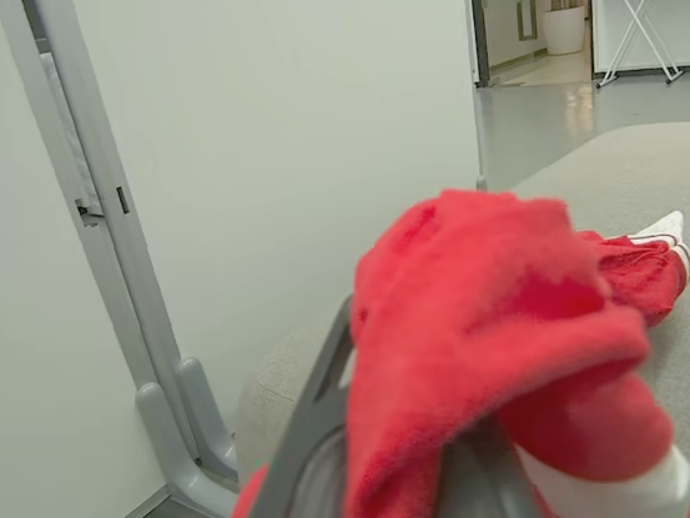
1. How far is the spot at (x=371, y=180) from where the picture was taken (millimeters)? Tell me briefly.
Relative to the camera, the spot at (x=371, y=180) sits at a depth of 1177 millimeters.
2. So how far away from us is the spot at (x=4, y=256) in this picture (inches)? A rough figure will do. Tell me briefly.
The estimated depth of the spot at (x=4, y=256) from the camera is 27 inches.
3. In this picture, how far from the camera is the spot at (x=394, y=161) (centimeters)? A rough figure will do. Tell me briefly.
Measured from the camera, the spot at (x=394, y=161) is 123 centimeters away.
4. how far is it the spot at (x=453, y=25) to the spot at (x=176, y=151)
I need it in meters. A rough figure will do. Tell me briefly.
Between the spot at (x=453, y=25) and the spot at (x=176, y=151), the distance is 0.78 meters.
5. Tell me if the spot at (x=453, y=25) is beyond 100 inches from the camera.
no
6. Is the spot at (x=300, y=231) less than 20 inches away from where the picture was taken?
no
